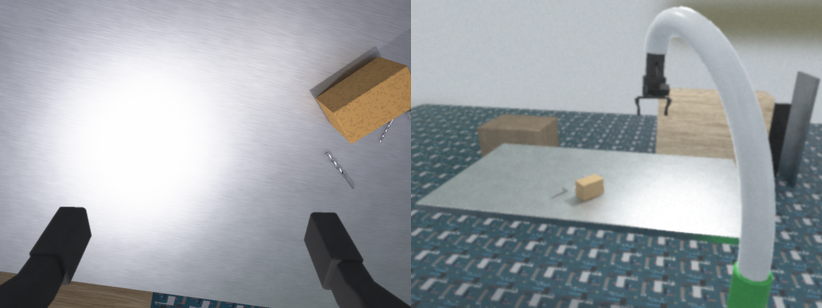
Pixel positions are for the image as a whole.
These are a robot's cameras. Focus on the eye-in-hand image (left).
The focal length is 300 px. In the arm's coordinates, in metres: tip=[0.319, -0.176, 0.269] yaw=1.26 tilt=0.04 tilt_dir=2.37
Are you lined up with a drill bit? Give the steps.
Drill bit: at (341, 172)
Going straight down, the gripper lands at: (199, 63)
Gap right in the image ≈ 0.219 m
Gap up in the image ≈ -0.155 m
Image right, in the arm's axes = (cos(yaw), sin(yaw)) = (cos(1.26), sin(1.26)) = (0.306, 0.952)
Image up, in the arm's axes = (-sin(yaw), cos(yaw)) = (-0.952, 0.306)
Move = gap right × image right + gap up × image up = 0.219 × (0.306, 0.952) + (-0.155) × (-0.952, 0.306) = (0.215, 0.161) m
Goal = tip + move = (0.319, -0.176) + (0.215, 0.161) = (0.534, -0.015) m
Length of the move = √(0.215² + 0.161²) = 0.269 m
Lined up (within 0.02 m)? 0.269 ≥ 0.02, so no
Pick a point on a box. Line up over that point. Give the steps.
Box: at (368, 98)
Going straight down, the gripper lands at: (199, 63)
Gap right in the image ≈ 0.194 m
Gap up in the image ≈ -0.023 m
Image right, in the arm's axes = (cos(yaw), sin(yaw)) = (cos(1.26), sin(1.26)) = (0.306, 0.952)
Image up, in the arm's axes = (-sin(yaw), cos(yaw)) = (-0.952, 0.306)
Move = gap right × image right + gap up × image up = 0.194 × (0.306, 0.952) + (-0.023) × (-0.952, 0.306) = (0.081, 0.178) m
Goal = tip + move = (0.319, -0.176) + (0.081, 0.178) = (0.400, 0.002) m
Length of the move = √(0.081² + 0.178²) = 0.196 m
Lined up already (within 0.02 m)? 0.196 ≥ 0.02, so no
